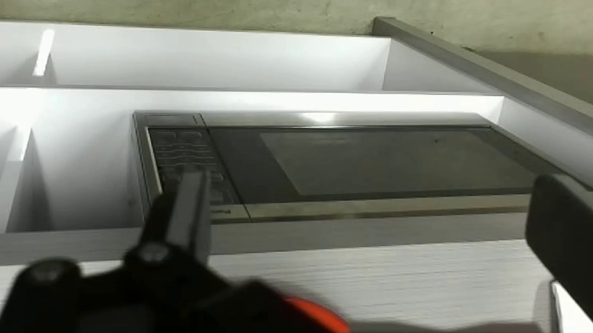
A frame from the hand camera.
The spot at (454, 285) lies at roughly 18.0 inches from the camera.
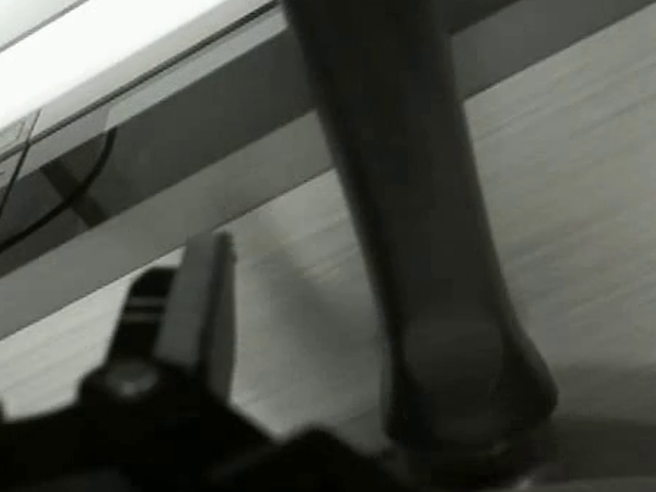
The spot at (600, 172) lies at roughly 11.1 inches from the camera.
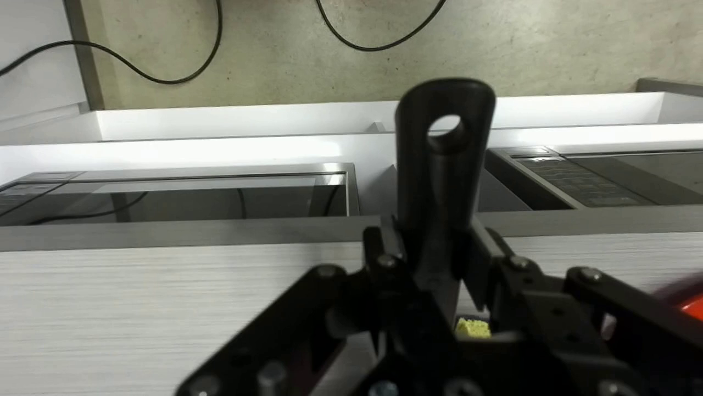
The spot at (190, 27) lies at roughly 43.2 inches from the camera.
